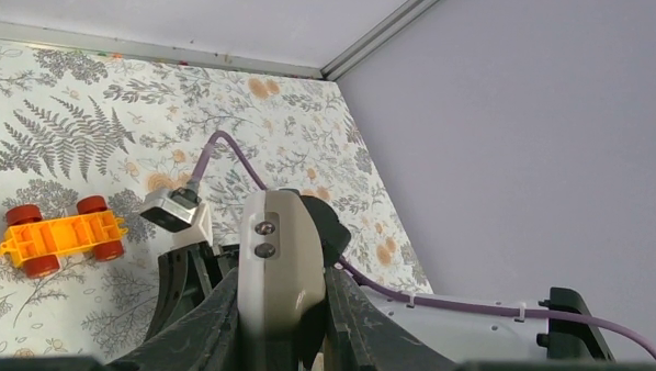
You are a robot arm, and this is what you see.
1. For the log: distance between the spot at pixel x=124, y=62 and the spot at pixel x=629, y=217, in inches?
approximately 30.1 inches
2. How far is the spot at pixel x=419, y=31 to the spot at pixel x=203, y=91, in inches?
approximately 17.4 inches
3. Taking depth into account, what's the distance between the spot at pixel x=70, y=307 and the spot at pixel x=308, y=102, in inches?
approximately 22.5 inches
4. Give me the depth of the spot at pixel x=70, y=307. Answer in inches.
approximately 16.1 inches
5. The spot at pixel x=203, y=91 is how far from the camera, in inches?
approximately 26.6 inches
6. Which one is deeper in the image, the spot at pixel x=289, y=315 or the spot at pixel x=419, y=31?
the spot at pixel x=419, y=31
7. how much deeper in the frame is the spot at pixel x=308, y=102 than the spot at pixel x=124, y=62
Answer in inches.
approximately 11.2 inches
8. What's the range from the camera to the spot at pixel x=629, y=217, in inches?
approximately 29.4 inches
